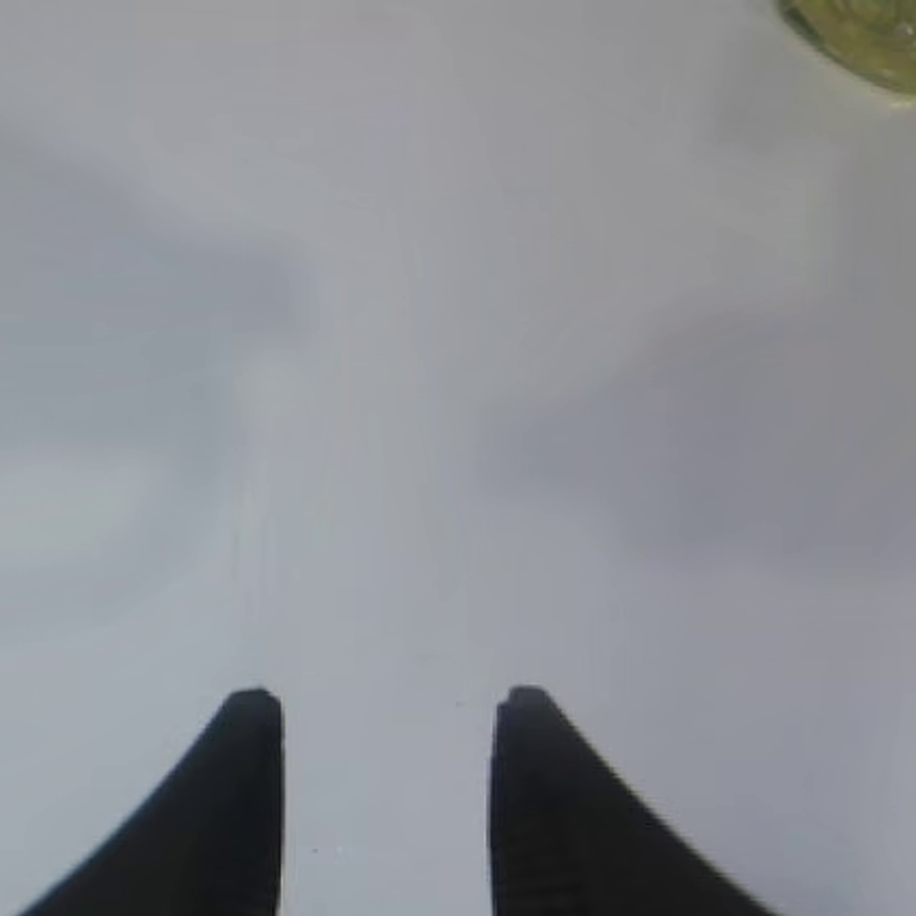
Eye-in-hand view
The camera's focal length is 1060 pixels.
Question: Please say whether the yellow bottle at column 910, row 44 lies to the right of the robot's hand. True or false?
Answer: True

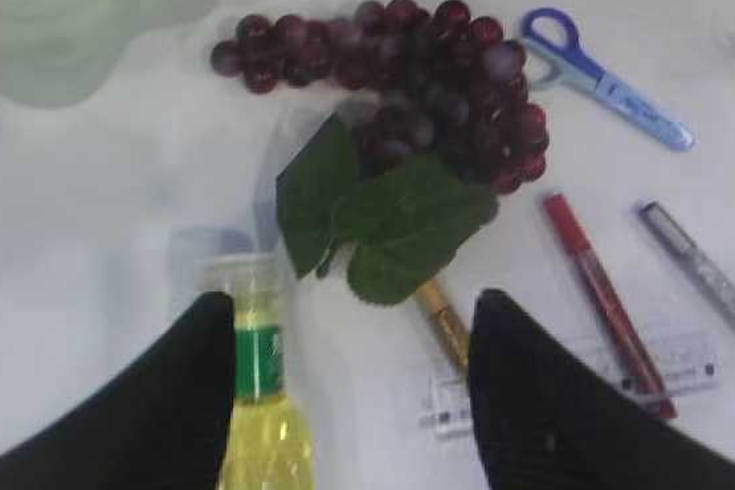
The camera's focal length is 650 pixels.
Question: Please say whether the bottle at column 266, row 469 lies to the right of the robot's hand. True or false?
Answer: False

